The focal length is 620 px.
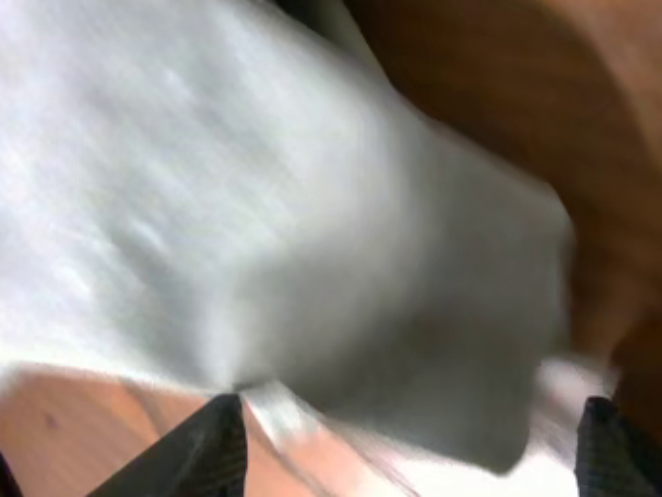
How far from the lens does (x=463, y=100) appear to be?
107 millimetres

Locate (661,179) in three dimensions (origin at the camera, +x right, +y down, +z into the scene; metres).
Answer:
(0.050, -0.010, 0.087)

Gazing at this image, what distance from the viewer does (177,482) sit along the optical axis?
7.2 centimetres

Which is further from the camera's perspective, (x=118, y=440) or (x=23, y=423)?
(x=23, y=423)

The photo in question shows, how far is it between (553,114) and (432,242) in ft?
0.10

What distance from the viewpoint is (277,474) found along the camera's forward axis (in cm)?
14.2

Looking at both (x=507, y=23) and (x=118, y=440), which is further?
(x=118, y=440)

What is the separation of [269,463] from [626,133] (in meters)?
0.10

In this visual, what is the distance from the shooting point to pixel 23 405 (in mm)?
209

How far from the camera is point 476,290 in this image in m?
0.10

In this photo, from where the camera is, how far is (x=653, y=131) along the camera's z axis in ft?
0.29

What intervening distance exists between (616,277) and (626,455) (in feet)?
0.10

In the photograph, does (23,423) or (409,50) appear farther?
(23,423)

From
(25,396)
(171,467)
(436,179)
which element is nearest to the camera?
(171,467)

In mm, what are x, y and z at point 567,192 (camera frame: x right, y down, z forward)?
(38, -9, 97)

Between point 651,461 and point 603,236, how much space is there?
0.118ft

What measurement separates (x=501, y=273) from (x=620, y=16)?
0.04m

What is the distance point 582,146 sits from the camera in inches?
3.72

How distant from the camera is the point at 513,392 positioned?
10.0 centimetres

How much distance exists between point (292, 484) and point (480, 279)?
7.0 cm

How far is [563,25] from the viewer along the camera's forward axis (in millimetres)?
95

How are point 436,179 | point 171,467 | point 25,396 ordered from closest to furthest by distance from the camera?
point 171,467
point 436,179
point 25,396

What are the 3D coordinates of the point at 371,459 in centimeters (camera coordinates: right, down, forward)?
(0.8, 4.2, 12.5)
